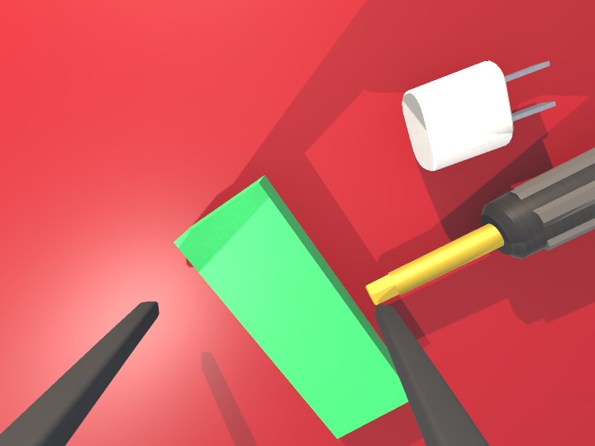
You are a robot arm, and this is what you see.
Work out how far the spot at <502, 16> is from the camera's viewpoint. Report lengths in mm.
110 mm
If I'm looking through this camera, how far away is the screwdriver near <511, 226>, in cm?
10.8 cm
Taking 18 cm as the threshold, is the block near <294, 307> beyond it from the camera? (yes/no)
no
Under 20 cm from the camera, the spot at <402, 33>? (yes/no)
yes
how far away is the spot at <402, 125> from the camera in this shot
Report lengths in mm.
119 mm
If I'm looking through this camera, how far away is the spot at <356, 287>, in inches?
5.4 in
